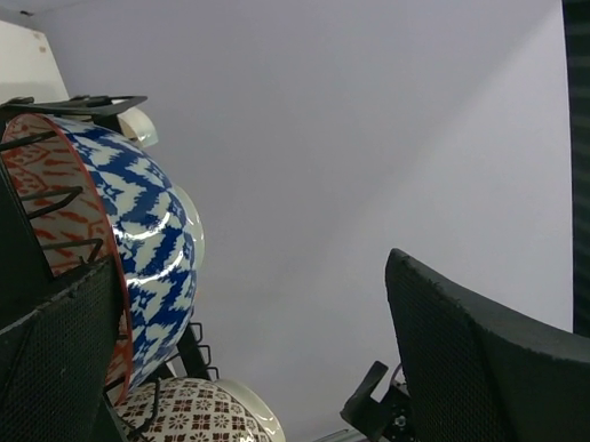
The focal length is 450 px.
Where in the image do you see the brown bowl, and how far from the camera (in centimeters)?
(201, 430), 18.8 centimeters

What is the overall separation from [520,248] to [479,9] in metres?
0.54

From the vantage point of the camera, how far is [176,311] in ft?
0.52

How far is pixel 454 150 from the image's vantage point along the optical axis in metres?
0.92

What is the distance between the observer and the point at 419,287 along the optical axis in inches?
4.68

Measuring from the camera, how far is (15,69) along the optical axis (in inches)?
19.84

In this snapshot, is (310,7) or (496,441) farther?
(310,7)

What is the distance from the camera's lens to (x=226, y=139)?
2.660ft

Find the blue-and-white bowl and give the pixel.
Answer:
(150,230)

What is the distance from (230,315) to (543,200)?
2.428 feet

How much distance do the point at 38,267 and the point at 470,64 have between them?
0.91 metres

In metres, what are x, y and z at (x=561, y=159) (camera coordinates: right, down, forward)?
(0.589, -0.137, 0.994)

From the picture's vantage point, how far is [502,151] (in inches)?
37.38

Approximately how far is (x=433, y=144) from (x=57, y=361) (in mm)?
894

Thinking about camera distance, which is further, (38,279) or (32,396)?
(38,279)

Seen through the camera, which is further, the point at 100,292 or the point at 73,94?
the point at 73,94

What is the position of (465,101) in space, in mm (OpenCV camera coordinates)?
(341, -240, 892)

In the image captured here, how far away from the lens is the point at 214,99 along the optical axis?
783 mm

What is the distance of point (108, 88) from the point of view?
734 millimetres
